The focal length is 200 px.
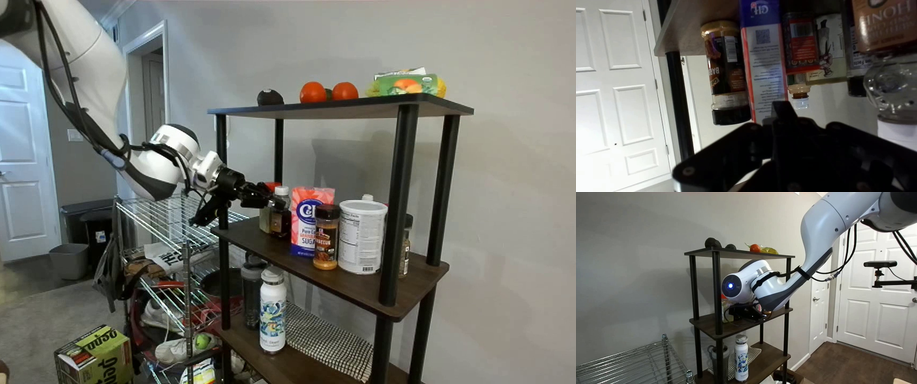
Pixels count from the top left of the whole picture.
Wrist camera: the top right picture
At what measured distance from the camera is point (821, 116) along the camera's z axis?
56.1 cm

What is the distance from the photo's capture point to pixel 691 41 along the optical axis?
0.340 meters

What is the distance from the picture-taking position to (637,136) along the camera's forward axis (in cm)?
206.9

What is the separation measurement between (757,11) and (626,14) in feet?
7.737

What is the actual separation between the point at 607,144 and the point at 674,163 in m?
0.697

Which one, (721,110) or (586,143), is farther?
(586,143)

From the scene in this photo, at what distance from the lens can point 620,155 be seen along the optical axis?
1.984m

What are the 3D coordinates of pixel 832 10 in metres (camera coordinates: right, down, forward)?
(0.115, -0.118, 0.266)

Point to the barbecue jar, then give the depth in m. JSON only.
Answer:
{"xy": [726, 72], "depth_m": 0.258}

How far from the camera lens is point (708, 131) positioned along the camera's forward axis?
4.937 ft

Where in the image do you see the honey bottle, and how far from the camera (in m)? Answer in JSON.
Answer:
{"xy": [892, 80], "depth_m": 0.127}

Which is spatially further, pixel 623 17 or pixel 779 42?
pixel 623 17

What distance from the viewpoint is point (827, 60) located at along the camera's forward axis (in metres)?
0.285

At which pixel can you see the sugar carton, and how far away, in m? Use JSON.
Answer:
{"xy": [764, 67], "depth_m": 0.193}

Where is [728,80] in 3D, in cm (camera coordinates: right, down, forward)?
(-2.6, -2.1, 25.8)

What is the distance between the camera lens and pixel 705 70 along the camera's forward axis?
4.472ft

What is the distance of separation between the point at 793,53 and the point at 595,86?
2240mm

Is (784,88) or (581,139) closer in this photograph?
(784,88)

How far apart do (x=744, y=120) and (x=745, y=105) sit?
21mm

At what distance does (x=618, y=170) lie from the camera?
6.472ft
